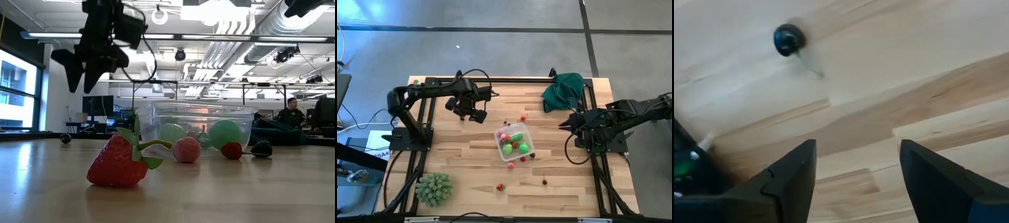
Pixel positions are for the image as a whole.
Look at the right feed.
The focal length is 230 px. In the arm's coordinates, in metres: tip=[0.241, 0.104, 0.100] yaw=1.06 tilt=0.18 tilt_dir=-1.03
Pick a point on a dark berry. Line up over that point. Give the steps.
Dark berry: at (788, 39)
Where the gripper would land: (864, 71)
Error right in the picture ~ -0.062 m
Error up in the picture ~ 0.032 m
Picture right, in the arm's axes = (cos(yaw), sin(yaw)) = (cos(1.06), sin(1.06)) = (0.489, 0.872)
Picture up, in the arm's axes = (-sin(yaw), cos(yaw)) = (-0.872, 0.489)
Move = error right * picture right + error up * picture up = -0.062 * (0.489, 0.872) + 0.032 * (-0.872, 0.489) = (-0.058, -0.038) m
Goal = tip + move = (0.241, 0.104) + (-0.058, -0.038) = (0.183, 0.066) m
Length of the move = sqrt((-0.058)**2 + (-0.038)**2) = 0.069 m
Lined up before the move (within 0.02 m)? 0.069 >= 0.02, so no
